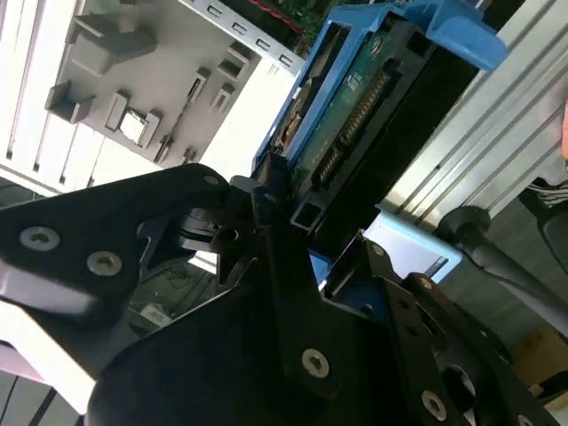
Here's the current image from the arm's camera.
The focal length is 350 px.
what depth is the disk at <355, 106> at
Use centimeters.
Approximately 11.0 centimeters.
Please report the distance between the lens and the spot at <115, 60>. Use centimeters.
Approximately 33.8 centimeters.
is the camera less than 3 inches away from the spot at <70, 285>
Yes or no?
Yes.
